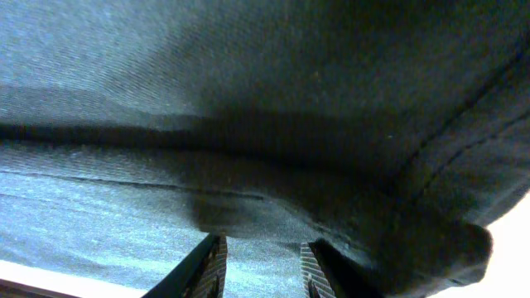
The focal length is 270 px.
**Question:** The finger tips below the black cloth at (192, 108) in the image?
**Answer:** Yes.

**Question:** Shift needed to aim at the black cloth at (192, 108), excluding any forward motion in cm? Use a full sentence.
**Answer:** Pointing the fingers straight at the black cloth calls for a shift of 1.8 centimetres to the left and 5.2 centimetres up.

